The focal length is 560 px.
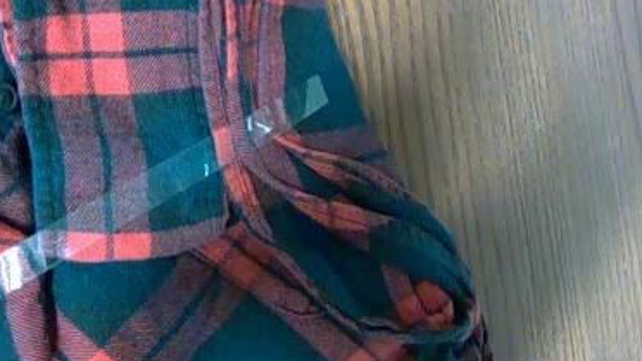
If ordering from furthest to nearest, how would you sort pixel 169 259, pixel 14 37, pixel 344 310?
1. pixel 344 310
2. pixel 169 259
3. pixel 14 37

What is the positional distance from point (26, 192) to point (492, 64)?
24.5 cm

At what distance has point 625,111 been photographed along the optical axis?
1.168 ft

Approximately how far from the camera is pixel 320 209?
0.693ft

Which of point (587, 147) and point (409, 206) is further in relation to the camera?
point (587, 147)

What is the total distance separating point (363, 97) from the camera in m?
0.283

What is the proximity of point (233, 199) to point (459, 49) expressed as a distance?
0.167 m

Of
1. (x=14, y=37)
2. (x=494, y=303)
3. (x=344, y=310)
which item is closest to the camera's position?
(x=14, y=37)

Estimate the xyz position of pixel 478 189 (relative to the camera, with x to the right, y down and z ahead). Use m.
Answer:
(0.081, 0.005, 0.309)

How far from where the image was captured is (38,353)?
16.4 cm

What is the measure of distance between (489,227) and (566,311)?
0.230 ft

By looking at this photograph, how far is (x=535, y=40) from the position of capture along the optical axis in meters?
0.331

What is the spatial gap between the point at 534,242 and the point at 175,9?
0.764ft

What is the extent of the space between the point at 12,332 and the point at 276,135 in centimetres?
11.2

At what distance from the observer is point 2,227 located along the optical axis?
16.6 cm

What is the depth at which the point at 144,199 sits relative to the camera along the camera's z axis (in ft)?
0.593

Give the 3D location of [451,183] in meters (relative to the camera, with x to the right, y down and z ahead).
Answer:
(0.065, 0.002, 0.302)

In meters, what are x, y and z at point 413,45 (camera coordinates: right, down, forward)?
(0.045, -0.068, 0.297)

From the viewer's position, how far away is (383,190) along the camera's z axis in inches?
8.87

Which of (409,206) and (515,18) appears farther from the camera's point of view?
(515,18)

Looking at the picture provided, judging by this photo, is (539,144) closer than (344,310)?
No

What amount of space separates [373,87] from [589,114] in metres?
0.138

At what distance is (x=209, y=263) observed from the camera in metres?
0.197
